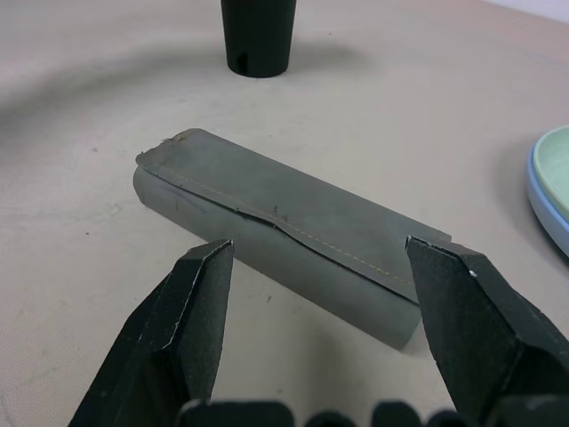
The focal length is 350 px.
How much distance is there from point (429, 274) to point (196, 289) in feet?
0.190

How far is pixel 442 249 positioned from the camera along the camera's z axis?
83 mm

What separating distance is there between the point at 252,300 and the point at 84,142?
16.6 cm

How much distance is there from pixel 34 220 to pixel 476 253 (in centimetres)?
20.5

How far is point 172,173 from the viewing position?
17.0cm

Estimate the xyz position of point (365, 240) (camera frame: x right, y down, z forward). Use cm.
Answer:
(3.5, 1.1, 14.5)

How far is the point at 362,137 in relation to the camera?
0.247 meters

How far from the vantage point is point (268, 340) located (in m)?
0.145

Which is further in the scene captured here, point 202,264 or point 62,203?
point 62,203

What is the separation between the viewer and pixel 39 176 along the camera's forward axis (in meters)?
0.208

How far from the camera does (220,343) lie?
3.49 inches

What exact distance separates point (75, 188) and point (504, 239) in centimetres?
24.2

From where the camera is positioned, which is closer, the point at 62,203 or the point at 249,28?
the point at 62,203

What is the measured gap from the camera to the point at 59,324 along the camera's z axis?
14.5cm

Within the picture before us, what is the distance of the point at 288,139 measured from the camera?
0.795 feet

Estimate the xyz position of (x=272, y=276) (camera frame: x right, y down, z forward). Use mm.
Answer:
(-3, 29, 162)

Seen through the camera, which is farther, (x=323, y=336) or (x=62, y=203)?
(x=62, y=203)

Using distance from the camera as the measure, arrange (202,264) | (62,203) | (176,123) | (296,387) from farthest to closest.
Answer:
(176,123)
(62,203)
(296,387)
(202,264)

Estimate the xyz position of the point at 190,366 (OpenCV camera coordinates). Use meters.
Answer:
(-0.017, 0.029, 0.066)

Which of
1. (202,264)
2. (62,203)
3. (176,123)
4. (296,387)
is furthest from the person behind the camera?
(176,123)

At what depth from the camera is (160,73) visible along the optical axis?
0.303 m

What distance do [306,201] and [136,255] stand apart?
0.087 m

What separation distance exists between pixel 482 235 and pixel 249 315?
0.430 ft
